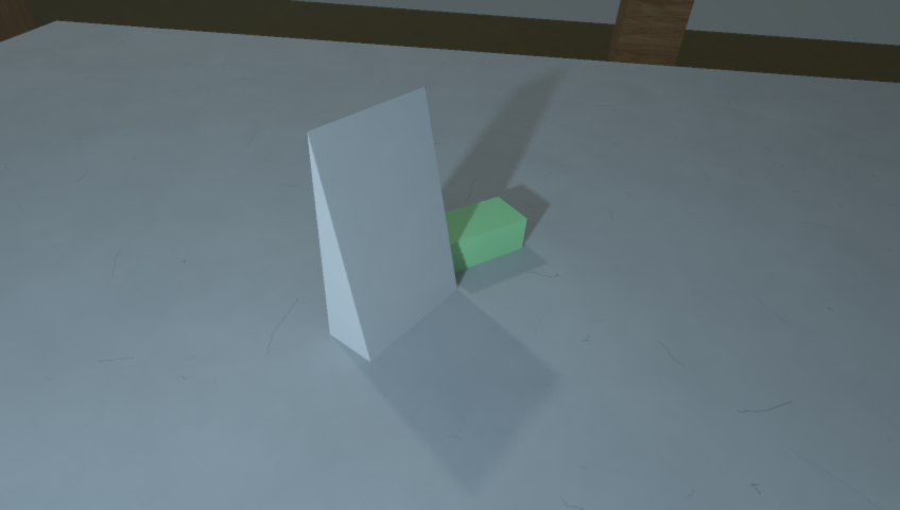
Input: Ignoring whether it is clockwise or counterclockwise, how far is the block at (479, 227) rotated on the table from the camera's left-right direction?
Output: 33 degrees
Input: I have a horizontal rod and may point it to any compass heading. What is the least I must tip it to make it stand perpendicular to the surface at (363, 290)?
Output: 14 degrees
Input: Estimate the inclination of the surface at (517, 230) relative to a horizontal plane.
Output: 90 degrees
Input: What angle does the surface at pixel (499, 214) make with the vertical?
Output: 90 degrees
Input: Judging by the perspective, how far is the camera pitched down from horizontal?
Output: 37 degrees
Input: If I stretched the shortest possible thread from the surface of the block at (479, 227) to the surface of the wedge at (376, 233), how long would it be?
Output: 5mm
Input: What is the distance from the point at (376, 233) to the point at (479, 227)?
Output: 91mm
